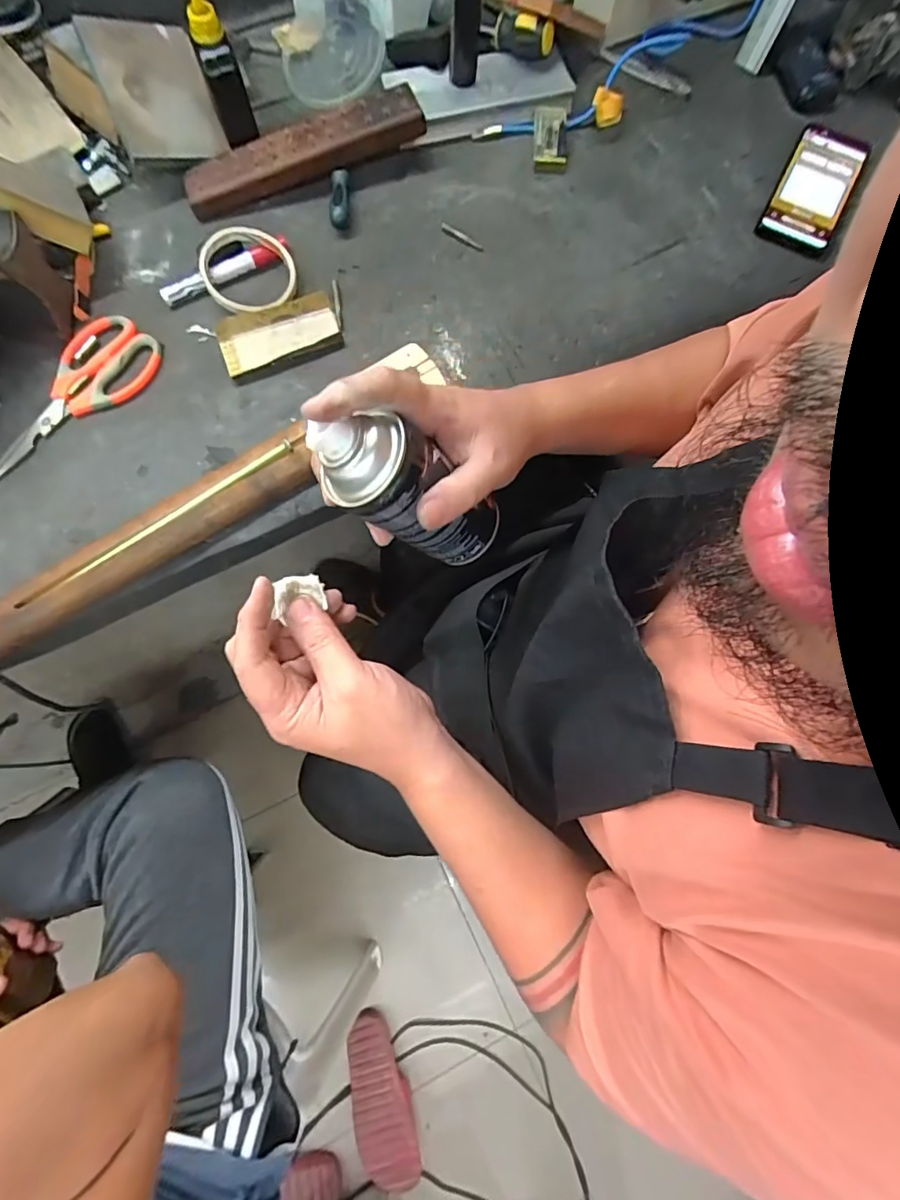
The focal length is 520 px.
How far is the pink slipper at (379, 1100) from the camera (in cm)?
95.5
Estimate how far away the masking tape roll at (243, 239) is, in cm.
49.6
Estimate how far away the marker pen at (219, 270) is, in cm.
51.0
